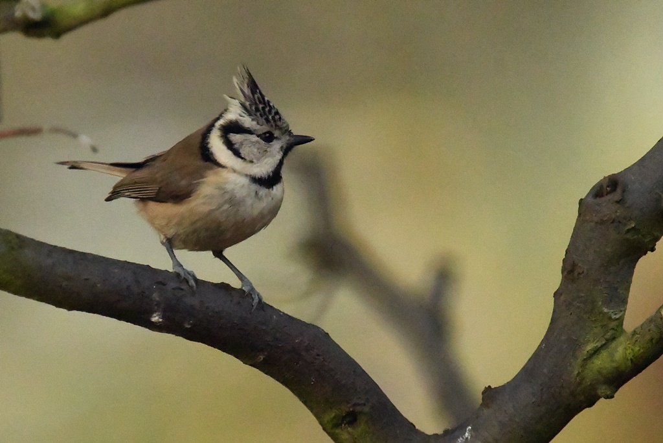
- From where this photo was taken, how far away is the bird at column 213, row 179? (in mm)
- About 365 millimeters.
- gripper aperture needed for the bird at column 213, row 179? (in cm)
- About 7.2 centimeters.
